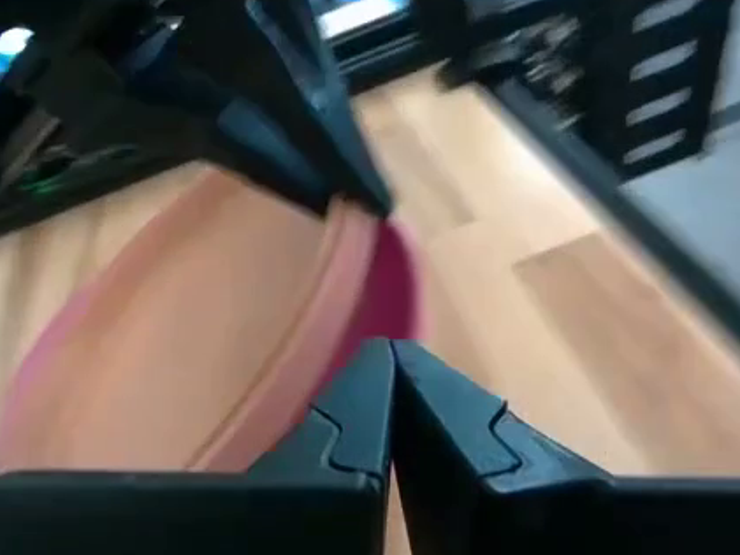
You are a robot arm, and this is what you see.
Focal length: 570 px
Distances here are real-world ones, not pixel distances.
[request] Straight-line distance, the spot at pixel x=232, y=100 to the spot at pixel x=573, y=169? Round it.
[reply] Roughly 8 inches.
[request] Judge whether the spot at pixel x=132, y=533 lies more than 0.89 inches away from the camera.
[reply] Yes.
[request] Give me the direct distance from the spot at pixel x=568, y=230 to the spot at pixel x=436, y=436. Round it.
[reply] Roughly 9 inches.
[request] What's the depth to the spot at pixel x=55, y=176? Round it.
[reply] Roughly 16 inches.
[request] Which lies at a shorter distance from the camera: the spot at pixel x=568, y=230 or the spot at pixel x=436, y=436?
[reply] The spot at pixel x=436, y=436.
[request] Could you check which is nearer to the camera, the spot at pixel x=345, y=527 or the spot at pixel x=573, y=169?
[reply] The spot at pixel x=345, y=527.
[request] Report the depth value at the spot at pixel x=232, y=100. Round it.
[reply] Roughly 6 inches.
